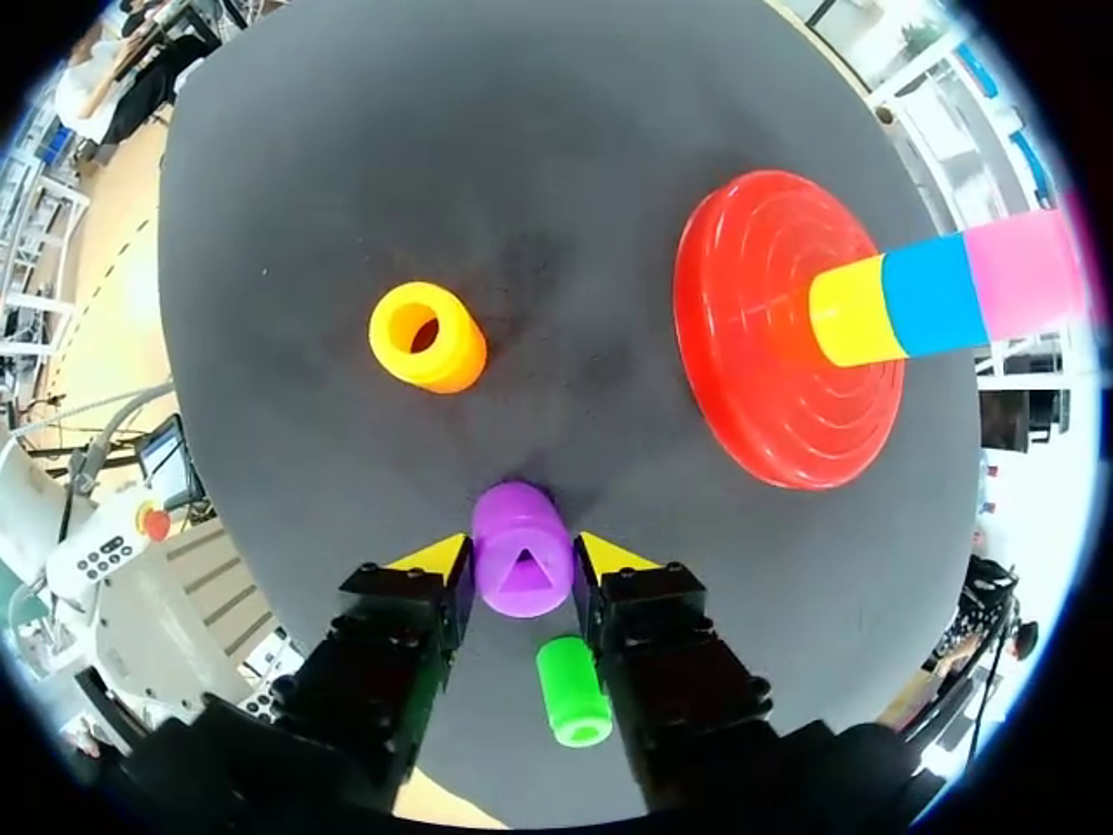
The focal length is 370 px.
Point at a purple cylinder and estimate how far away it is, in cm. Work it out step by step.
Position in the image: (520, 548)
Endpoints: (473, 550), (573, 550)
Apparent size = 573 - 473 = 100 px
Physical size ≈ 2.8 cm
Depth = focal length × physical size / apparent size = 370 × 2.8 / 100 = 10.4 cm
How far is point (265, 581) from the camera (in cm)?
14.0
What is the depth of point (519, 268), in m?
0.14
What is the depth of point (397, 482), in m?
0.14
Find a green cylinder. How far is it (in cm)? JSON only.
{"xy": [573, 691], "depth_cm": 11.3}
